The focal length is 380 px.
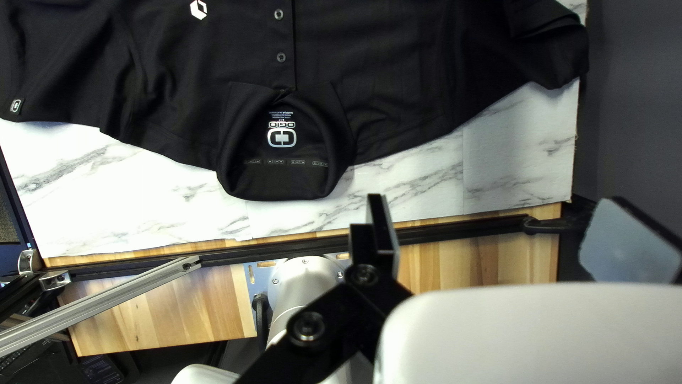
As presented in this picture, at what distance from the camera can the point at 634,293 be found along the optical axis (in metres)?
0.074

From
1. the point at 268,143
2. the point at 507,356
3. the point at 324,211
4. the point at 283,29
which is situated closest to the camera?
the point at 507,356

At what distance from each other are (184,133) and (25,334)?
0.905ft

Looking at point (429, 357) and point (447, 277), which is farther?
point (447, 277)

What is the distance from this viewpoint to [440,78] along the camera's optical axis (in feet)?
1.580

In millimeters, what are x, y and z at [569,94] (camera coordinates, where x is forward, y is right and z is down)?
(492, 310, -131)

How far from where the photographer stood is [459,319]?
0.069 metres

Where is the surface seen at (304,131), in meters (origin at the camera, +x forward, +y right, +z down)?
(0.490, -0.038, -0.082)

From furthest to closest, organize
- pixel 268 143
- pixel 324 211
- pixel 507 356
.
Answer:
pixel 324 211 → pixel 268 143 → pixel 507 356

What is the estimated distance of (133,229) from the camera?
531 millimetres

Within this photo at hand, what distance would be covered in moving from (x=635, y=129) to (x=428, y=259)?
0.314m

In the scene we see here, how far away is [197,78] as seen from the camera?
0.468m

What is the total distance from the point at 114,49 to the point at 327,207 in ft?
1.093

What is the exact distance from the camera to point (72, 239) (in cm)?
53.3

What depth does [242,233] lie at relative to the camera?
0.537 metres

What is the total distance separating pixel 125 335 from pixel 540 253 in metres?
0.653

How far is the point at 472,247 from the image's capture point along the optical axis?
55.6cm

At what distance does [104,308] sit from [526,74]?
59.4 cm

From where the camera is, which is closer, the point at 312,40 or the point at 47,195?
the point at 312,40

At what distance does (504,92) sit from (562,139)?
4.26 inches

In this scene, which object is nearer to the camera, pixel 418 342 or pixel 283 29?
pixel 418 342

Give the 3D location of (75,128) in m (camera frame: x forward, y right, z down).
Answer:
(0.486, -0.334, -0.085)

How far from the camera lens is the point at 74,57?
45.7cm
